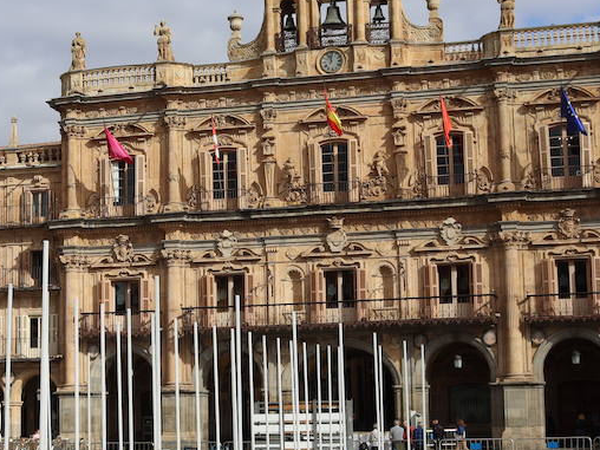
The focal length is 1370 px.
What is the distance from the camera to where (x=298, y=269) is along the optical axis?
49109 mm

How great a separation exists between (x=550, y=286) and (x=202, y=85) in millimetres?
14322

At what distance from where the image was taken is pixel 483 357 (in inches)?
1934

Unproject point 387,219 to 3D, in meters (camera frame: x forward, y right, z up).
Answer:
(48.67, 3.05, 0.21)

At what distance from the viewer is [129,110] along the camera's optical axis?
5106 centimetres

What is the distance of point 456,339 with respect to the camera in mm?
47474

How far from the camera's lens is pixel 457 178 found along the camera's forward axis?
48.7m

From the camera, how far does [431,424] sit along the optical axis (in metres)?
48.3

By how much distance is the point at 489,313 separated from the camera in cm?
4720

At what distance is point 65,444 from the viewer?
155 ft

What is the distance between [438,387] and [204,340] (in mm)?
8546

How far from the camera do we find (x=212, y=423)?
49083mm

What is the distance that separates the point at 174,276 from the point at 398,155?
9.14 meters

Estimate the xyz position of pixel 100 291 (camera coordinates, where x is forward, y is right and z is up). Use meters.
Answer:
(50.66, -7.40, -2.46)

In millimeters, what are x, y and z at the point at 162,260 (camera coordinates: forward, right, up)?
(49876, -5019, -1293)

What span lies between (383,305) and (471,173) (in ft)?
18.1

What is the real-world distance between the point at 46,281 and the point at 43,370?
105 centimetres

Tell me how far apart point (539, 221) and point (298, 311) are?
29.2 feet
